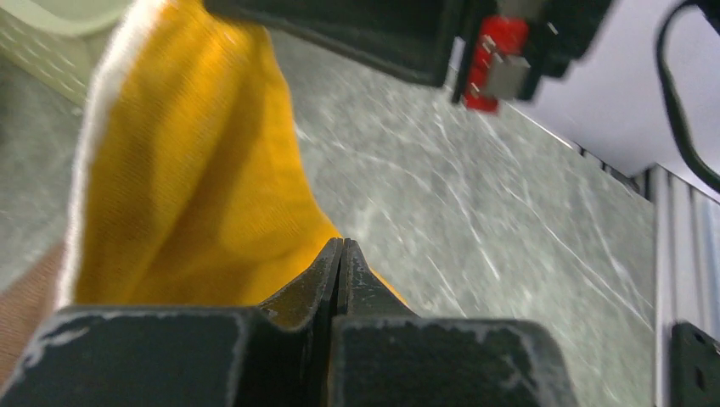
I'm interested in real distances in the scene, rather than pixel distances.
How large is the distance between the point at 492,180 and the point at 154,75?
271 millimetres

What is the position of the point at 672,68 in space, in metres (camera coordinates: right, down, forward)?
(0.292, -0.128, 0.338)

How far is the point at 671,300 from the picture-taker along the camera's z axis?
31.1 cm

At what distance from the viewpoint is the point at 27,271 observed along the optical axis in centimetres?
17.9

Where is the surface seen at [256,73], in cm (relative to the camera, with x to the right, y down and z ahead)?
(-3.5, -4.6, 12.6)

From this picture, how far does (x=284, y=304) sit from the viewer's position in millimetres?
82

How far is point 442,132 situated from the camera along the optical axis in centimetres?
32.2

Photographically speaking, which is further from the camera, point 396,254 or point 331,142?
point 331,142

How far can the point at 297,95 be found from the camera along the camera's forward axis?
289 millimetres

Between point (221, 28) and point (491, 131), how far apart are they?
0.29m

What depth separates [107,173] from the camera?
104 mm

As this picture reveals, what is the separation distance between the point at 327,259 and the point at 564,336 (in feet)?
0.74

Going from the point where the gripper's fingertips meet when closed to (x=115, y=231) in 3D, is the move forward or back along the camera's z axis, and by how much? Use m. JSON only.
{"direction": "back", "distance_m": 0.038}

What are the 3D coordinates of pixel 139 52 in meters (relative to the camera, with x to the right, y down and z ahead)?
(-0.063, -0.044, 0.103)

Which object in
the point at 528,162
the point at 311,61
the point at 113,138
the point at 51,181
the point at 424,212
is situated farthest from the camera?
the point at 528,162

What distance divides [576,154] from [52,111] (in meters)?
0.43

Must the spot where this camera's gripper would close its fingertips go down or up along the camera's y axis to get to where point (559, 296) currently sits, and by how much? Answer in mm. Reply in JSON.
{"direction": "down", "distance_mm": 51}

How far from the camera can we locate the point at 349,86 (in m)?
0.31

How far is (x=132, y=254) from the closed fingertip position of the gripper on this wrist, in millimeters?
75

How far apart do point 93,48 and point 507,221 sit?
0.29m

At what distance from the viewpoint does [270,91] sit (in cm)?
13.4

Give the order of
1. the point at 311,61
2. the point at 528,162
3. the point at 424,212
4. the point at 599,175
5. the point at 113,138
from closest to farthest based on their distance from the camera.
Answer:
the point at 113,138 < the point at 424,212 < the point at 311,61 < the point at 528,162 < the point at 599,175

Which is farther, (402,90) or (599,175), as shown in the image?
(599,175)

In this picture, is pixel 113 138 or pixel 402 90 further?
pixel 402 90

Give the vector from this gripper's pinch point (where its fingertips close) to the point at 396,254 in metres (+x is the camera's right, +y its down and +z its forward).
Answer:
(0.032, 0.016, 0.100)

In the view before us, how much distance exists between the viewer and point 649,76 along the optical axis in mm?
350

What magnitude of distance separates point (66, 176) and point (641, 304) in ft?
1.38
